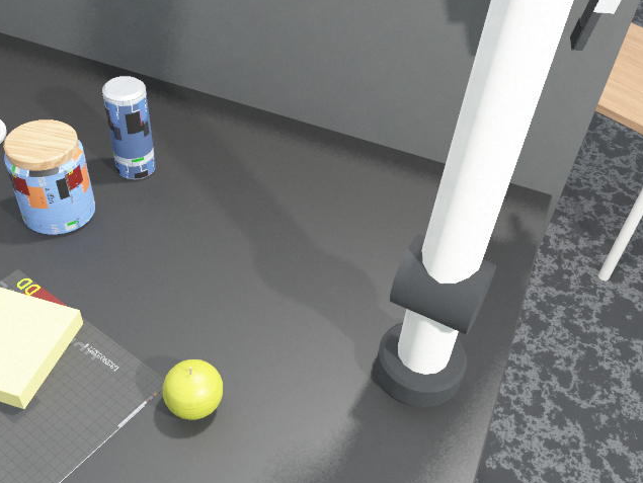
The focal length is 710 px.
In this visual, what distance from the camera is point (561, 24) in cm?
49.5

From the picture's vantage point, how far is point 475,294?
24.69 inches

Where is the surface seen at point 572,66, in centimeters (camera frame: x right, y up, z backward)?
(30.6, 21.3, -86.9)

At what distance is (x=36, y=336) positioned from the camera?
741 millimetres

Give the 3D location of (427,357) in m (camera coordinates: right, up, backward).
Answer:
(0.106, -0.117, -0.709)

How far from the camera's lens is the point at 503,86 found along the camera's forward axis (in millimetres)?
517

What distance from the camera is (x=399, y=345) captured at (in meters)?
0.739

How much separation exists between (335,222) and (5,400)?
1.459 feet

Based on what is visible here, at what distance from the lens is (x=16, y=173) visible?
81.2 centimetres

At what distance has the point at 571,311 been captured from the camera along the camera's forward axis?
1.783m

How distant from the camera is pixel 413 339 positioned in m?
0.701

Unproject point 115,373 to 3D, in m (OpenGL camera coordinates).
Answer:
(-0.217, -0.139, -0.745)

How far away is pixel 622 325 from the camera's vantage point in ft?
5.777

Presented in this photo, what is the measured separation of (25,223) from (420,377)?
0.522 meters

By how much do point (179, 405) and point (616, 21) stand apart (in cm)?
64.1

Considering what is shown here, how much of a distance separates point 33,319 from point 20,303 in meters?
0.030
